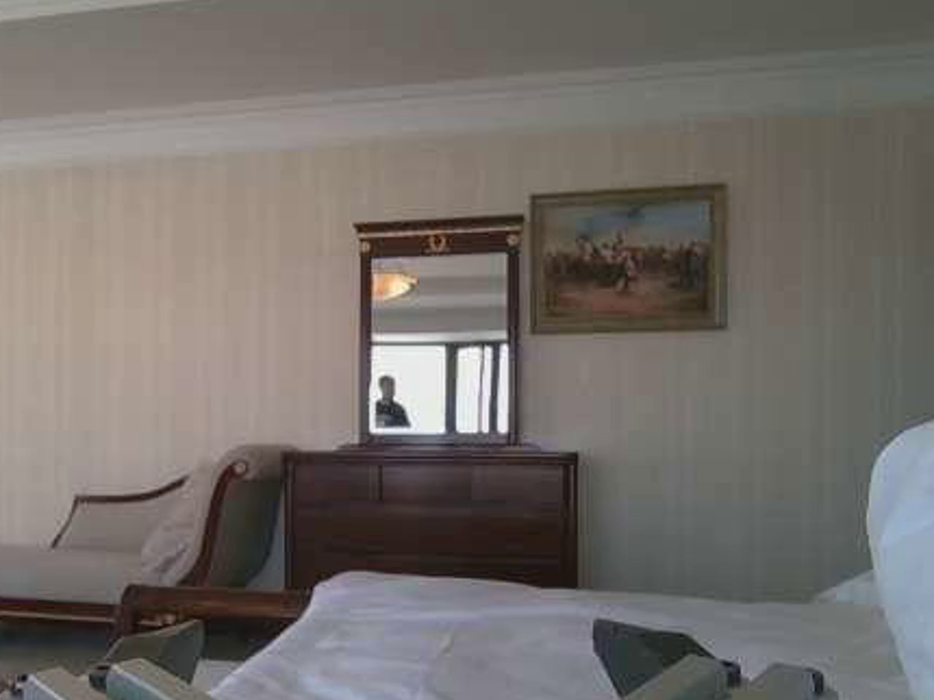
The framed painting is roughly 0.8 m across.
Of the dark dresser and the white sheet at 381,642, nearest the camera position is the white sheet.
Measured from the camera, the framed painting is 3.6 m away.
